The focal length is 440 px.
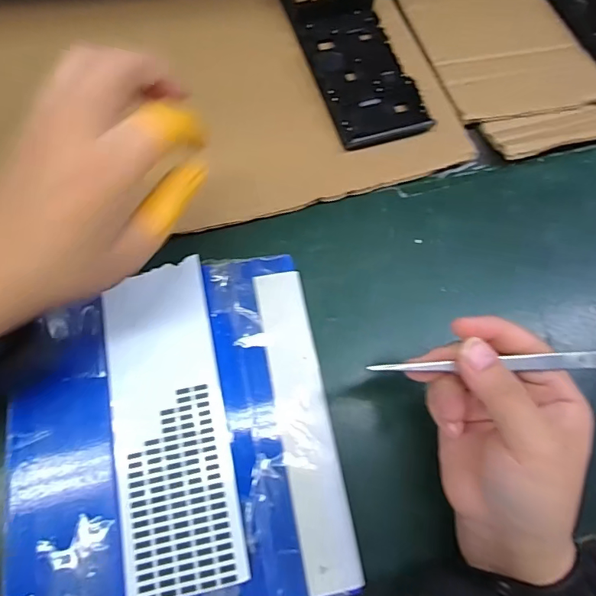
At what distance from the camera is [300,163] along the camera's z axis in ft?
1.104

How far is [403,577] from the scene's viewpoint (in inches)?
10.22

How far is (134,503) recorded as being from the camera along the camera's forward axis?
25.1 cm

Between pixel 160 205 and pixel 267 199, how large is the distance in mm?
143

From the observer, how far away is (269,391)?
28.1 cm

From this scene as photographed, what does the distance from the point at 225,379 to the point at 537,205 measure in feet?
0.937

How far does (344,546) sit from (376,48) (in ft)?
1.246

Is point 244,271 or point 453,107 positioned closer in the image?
point 244,271

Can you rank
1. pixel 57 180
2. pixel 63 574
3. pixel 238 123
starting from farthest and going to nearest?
pixel 238 123 > pixel 63 574 > pixel 57 180

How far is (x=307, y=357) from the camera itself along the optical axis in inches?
11.49

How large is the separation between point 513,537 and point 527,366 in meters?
0.079

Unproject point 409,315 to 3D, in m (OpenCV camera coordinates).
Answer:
(0.078, 0.011, 0.315)

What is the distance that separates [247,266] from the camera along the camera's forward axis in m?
0.307

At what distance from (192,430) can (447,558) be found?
16.2cm

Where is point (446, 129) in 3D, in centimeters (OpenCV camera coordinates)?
(11.8, -13.6, 35.1)

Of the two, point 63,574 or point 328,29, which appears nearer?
point 63,574

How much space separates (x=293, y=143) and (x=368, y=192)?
7.1 cm

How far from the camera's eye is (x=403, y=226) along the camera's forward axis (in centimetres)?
33.7

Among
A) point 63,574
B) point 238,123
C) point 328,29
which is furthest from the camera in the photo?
point 328,29

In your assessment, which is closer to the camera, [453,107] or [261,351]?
[261,351]

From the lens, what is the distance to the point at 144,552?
0.245 m

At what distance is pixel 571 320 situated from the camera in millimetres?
336

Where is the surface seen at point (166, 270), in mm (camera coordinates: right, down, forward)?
(-90, -19, 294)
